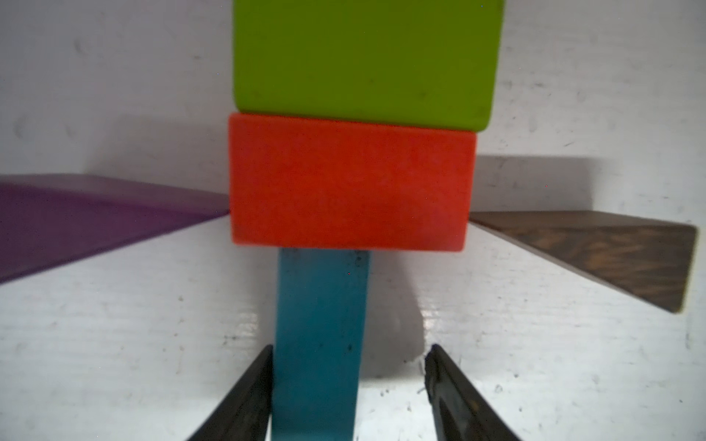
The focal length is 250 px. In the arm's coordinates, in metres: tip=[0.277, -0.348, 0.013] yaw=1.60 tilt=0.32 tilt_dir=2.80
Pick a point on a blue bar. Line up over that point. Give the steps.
Blue bar: at (319, 324)
Going straight down, the gripper lands at: (351, 355)
Error right in the image ≈ -0.011 m
Error up in the image ≈ 0.020 m
Image right, in the arm's axes = (cos(yaw), sin(yaw)) = (cos(1.60), sin(1.60)) = (-0.029, 1.000)
Image up, in the arm's axes = (-sin(yaw), cos(yaw)) = (-1.000, -0.029)
Move = error right × image right + error up × image up = -0.011 × (-0.029, 1.000) + 0.020 × (-1.000, -0.029) = (-0.020, -0.012) m
New position = tip + move = (0.277, -0.348) + (-0.020, -0.012) = (0.257, -0.360) m
Distance to move = √((-0.020)² + (-0.012)²) = 0.023 m
Lined up before moving (within 0.02 m)? 0.023 ≥ 0.02, so no
